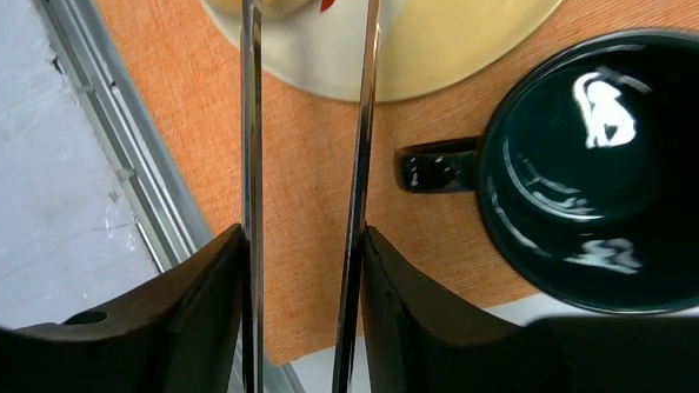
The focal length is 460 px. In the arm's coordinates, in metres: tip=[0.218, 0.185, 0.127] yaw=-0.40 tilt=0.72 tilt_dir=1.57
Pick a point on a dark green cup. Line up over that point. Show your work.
Dark green cup: at (593, 178)
Where the gripper would land: (377, 168)
Gap right in the picture ≈ 0.102 m
Gap up in the picture ≈ 0.007 m (as if seen from straight overhead; perspective puts the point's pixel below the landing spot)
Picture right, in the arm's axes = (cos(yaw), sin(yaw)) = (cos(-0.40), sin(-0.40)) = (0.921, -0.389)
Picture up, in the arm's axes = (-sin(yaw), cos(yaw)) = (0.389, 0.921)
Move = gap right × picture right + gap up × picture up = 0.102 × (0.921, -0.389) + 0.007 × (0.389, 0.921) = (0.097, -0.033) m
Goal = tip + move = (0.218, 0.185) + (0.097, -0.033) = (0.315, 0.152) m
Length of the move = √(0.097² + (-0.033)²) = 0.102 m
Lined up before moving (within 0.02 m)? 0.102 ≥ 0.02, so no
